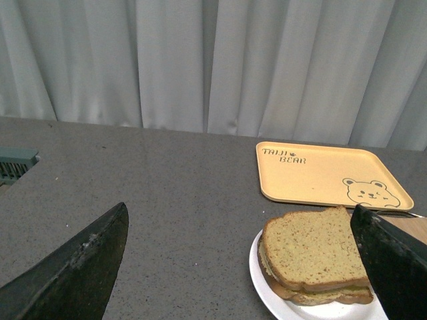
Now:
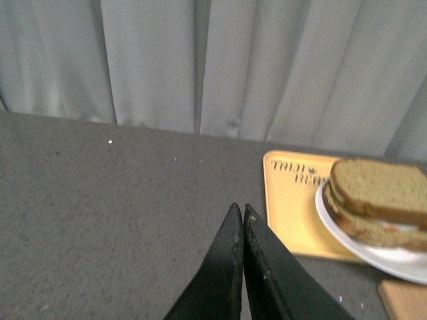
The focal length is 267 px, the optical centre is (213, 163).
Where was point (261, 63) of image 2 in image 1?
[251, 77]
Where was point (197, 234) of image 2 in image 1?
[211, 192]
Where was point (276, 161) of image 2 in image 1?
[266, 149]
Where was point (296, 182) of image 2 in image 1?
[281, 161]
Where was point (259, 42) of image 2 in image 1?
[249, 63]
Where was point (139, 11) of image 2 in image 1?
[164, 44]
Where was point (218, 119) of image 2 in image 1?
[221, 120]
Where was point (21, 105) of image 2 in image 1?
[69, 115]
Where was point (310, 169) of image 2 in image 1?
[291, 153]
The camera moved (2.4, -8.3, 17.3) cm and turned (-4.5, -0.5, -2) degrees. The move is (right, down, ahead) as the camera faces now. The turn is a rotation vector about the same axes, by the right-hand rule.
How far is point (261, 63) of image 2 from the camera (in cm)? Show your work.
Match in image 1: (251, 77)
Lens distortion: small
With the camera's turn undone = (251, 77) rotated by (4.5, 0.5, 2) degrees = (258, 55)
Parallax in y = 55 - 63 = -8 px, too small to triangulate
Depth ~ 47.1 cm
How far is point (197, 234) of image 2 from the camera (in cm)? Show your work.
Match in image 1: (211, 192)
Lens distortion: small
With the camera's turn undone = (211, 192) rotated by (4.5, 0.5, 2) degrees = (213, 171)
Parallax in y = 171 - 234 = -63 px
Pixels from centre = 171 - 163 = 8 px
Depth = (focal length * move down - pixels from centre * move ahead) / parallax = (267 * (-8.3) - 8 * 17.3) / (-63) = (-2216.1 - 138.4) / (-63) = -2354.5 / (-63) = 37.4 cm
